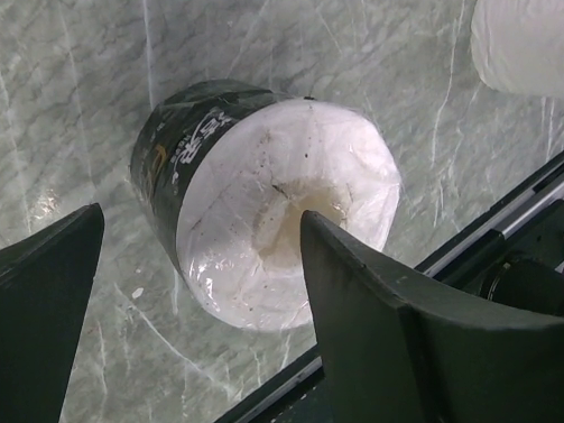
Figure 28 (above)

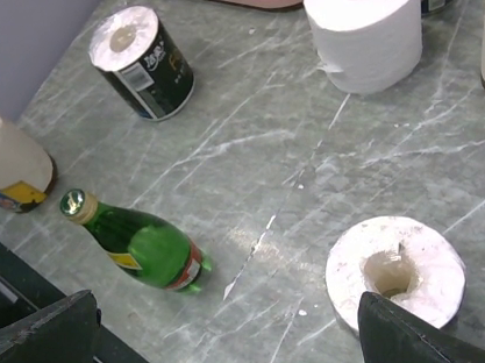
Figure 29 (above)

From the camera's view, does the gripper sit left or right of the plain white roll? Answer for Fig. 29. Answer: left
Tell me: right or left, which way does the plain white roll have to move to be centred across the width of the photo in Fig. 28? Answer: left
